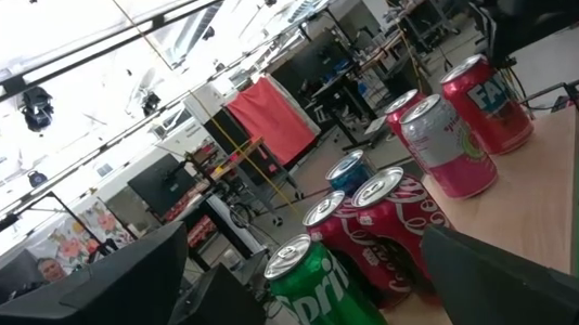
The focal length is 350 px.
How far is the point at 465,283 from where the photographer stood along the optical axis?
0.285 ft

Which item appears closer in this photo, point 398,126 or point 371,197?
point 371,197

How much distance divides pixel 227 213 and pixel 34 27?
2301mm

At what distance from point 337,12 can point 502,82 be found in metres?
5.085

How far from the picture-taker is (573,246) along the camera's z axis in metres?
0.289

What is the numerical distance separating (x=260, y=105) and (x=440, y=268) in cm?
511.1

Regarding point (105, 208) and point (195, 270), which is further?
point (105, 208)

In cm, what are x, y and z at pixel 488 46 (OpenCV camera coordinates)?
(23.3, -13.6, 42.5)

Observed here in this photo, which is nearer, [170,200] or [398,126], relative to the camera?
[398,126]

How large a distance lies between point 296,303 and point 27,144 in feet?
14.836

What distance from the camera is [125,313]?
0.223 ft

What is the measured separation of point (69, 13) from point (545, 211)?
3592mm

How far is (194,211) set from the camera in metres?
3.315

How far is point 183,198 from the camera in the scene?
10.904 ft

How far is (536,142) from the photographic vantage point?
0.438 meters

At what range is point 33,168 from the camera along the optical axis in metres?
3.768

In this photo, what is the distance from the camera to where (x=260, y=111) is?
5.116m

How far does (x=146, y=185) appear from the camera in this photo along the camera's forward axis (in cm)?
302.0

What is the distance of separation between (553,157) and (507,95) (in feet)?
0.303

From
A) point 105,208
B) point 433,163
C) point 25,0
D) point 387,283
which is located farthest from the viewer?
point 105,208

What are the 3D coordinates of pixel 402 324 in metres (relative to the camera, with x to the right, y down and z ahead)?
(0.105, 0.152, 0.325)

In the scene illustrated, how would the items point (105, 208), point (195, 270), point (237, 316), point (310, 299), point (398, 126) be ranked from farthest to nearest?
point (105, 208) > point (195, 270) > point (237, 316) > point (398, 126) > point (310, 299)

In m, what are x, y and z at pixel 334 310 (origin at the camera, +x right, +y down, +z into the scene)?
(0.038, 0.126, 0.295)
